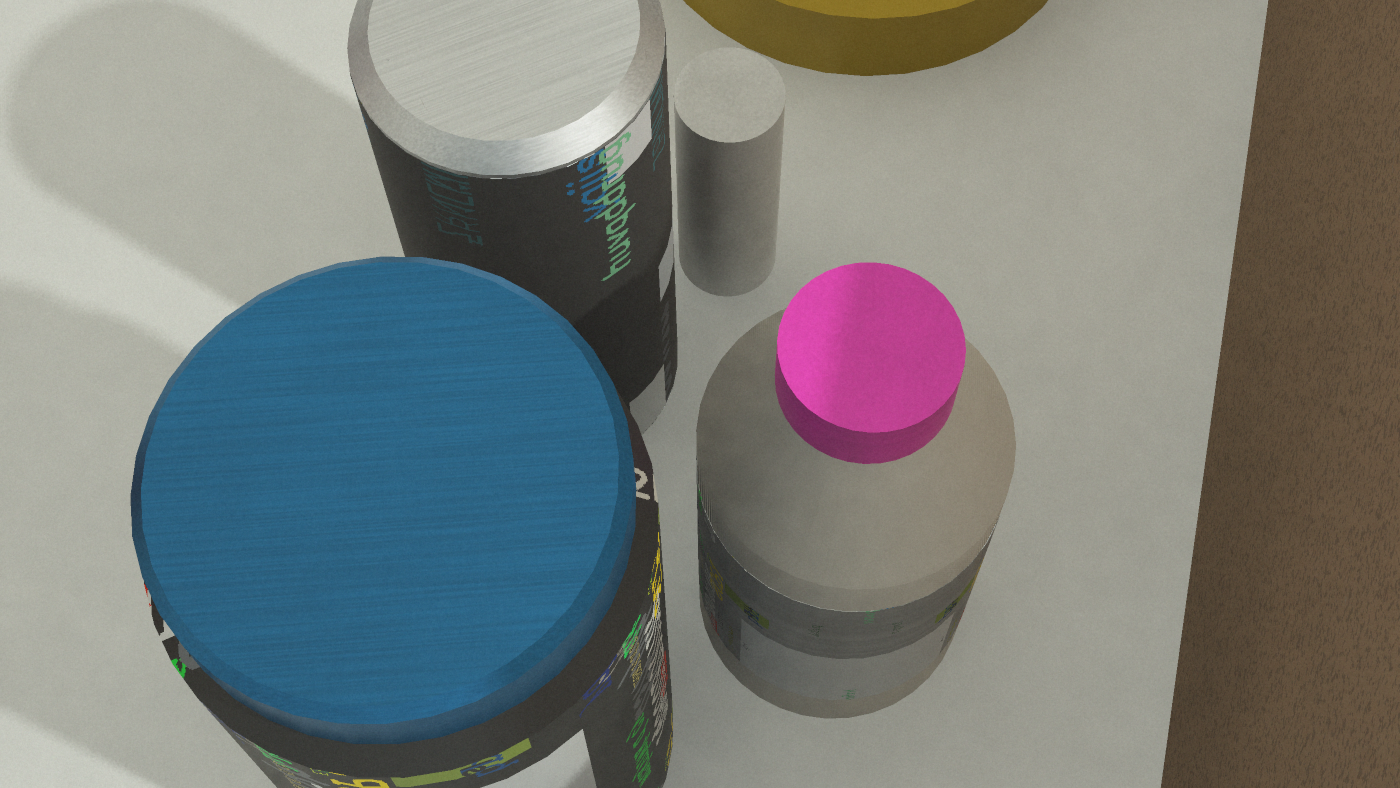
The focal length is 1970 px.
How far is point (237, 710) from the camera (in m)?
0.283
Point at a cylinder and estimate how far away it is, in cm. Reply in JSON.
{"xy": [728, 168], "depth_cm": 40.2}
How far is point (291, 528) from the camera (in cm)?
27.5
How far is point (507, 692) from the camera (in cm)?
27.1
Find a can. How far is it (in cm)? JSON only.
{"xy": [535, 159], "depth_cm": 31.8}
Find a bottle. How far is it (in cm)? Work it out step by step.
Location: (847, 491)
Edge pixels: (697, 493), (1008, 487)
Apparent size = sqrt((1008 - 697)^2 + (493 - 487)^2) = 311 px
Actual size ≈ 5.4 cm
Depth = focal length * actual size / apparent size = 1970 * 5.4 / 311 = 34.2 cm
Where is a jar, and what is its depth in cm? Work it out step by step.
Location: (409, 538)
Edge pixels: (132, 522), (659, 522)
Apparent size = 659 - 132 = 527 px
Actual size ≈ 7.6 cm
Depth = focal length * actual size / apparent size = 1970 * 7.6 / 527 = 28.4 cm
